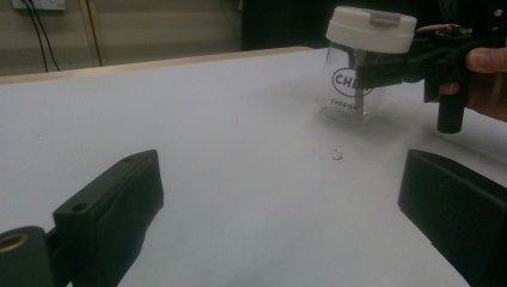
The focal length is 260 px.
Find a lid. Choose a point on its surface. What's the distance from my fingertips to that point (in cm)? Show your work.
Where the fingertips would meet: at (277, 158), depth ≈ 11.2 cm
Lid: at (368, 30), depth ≈ 23.7 cm
Forward = object depth − fingertip depth = 23.7 − 11.2 = 12.5 cm
Right of the fingertips ≈ 9.7 cm
Down from the fingertips ≈ -11.0 cm
Total distance = √(forward² + right² + down²) = √(12.5² + 9.7² + (-11.0)²) = 19.3 cm
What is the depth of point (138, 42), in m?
1.423
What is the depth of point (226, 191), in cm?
19.9
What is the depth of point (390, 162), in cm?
25.8
